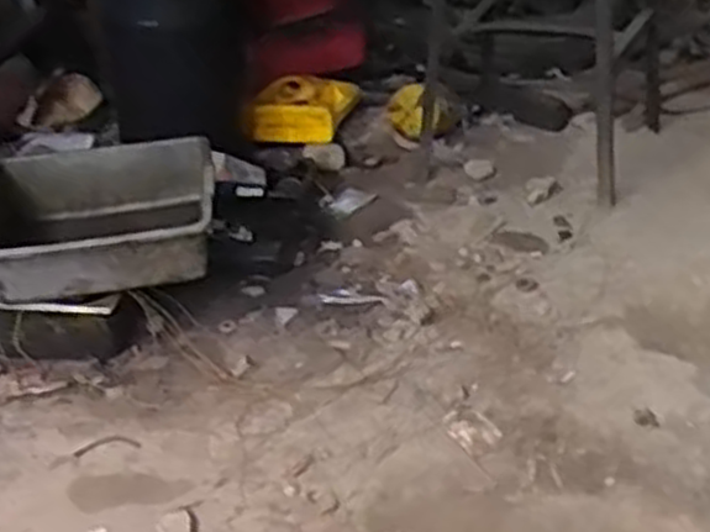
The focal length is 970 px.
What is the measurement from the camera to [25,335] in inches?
65.05

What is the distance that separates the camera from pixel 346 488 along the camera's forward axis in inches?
55.39

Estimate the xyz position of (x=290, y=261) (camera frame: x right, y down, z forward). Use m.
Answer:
(-0.126, -0.010, 1.901)

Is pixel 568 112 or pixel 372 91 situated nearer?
pixel 568 112

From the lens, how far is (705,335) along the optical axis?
163.6 centimetres

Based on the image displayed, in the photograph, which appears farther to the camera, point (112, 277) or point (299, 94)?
point (299, 94)

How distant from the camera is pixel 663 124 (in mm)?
2339

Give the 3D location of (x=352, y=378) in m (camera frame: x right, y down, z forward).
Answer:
(-0.004, 0.189, 1.626)

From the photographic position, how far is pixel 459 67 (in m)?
2.38

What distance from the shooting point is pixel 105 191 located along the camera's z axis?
177.3 centimetres

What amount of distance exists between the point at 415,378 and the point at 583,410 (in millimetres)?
283

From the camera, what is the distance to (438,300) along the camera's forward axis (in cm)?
177.6

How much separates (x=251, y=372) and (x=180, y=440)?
17.6 cm

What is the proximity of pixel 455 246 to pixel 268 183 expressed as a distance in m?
0.42

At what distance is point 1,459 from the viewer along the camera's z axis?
149.9 cm

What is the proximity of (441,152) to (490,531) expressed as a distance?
3.696 feet

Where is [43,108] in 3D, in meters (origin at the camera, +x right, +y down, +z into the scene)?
(-0.794, -0.403, 2.488)

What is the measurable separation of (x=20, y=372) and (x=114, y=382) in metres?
0.17

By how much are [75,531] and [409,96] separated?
4.332ft

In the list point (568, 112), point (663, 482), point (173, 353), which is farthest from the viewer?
point (568, 112)

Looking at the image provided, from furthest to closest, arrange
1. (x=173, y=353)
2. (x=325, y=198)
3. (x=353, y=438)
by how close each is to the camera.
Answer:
(x=325, y=198) → (x=173, y=353) → (x=353, y=438)

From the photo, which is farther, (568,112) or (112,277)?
(568,112)

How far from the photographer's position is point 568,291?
1791mm
